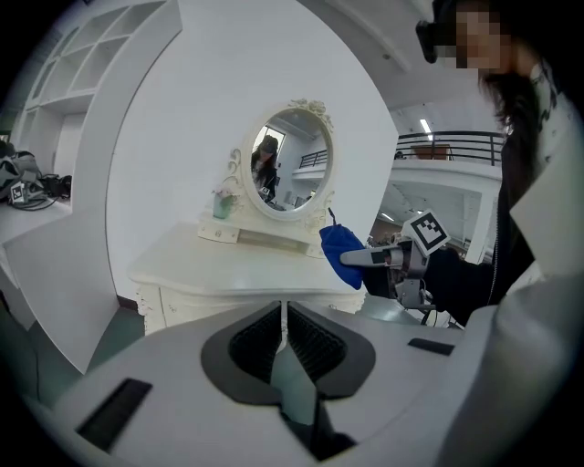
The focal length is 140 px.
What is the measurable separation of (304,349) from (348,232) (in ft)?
0.782

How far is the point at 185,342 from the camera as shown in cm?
4.4

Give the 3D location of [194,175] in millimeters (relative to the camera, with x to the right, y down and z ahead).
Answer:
(-468, -283, 571)

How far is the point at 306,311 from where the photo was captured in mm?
87

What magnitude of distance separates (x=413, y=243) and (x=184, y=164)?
867 mm

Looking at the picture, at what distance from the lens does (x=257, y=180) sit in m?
0.673

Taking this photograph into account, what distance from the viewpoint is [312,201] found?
813mm

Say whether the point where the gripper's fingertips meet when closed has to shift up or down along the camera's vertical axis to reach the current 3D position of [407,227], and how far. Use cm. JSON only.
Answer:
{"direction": "up", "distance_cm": 6.2}

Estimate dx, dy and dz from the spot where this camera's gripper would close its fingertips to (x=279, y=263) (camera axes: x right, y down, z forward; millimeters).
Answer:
(-51, 76, 468)

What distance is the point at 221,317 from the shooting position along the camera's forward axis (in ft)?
0.236

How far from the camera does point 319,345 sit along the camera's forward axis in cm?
6.7

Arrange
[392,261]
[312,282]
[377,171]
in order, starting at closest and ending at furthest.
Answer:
[392,261] → [312,282] → [377,171]

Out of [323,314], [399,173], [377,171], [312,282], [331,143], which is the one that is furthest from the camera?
[399,173]

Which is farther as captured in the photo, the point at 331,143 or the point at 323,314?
the point at 331,143

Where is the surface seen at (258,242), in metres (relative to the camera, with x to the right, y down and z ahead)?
(-0.165, 0.049, 0.716)

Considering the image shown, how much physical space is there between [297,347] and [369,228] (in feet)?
4.152

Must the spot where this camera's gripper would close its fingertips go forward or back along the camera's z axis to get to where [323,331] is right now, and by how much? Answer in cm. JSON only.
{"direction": "back", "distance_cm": 4.4}

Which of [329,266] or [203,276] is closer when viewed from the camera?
[203,276]

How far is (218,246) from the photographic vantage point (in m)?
0.518

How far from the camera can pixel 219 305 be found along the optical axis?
31.4cm

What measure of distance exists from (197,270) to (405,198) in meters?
4.977

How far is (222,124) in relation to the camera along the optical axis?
0.533 metres

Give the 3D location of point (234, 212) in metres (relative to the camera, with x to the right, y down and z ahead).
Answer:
(-0.277, -0.099, 0.652)

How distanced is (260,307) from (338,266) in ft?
0.579

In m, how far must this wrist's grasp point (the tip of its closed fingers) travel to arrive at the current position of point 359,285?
0.155

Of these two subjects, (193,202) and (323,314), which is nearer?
(323,314)

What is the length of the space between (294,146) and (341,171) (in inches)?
13.19
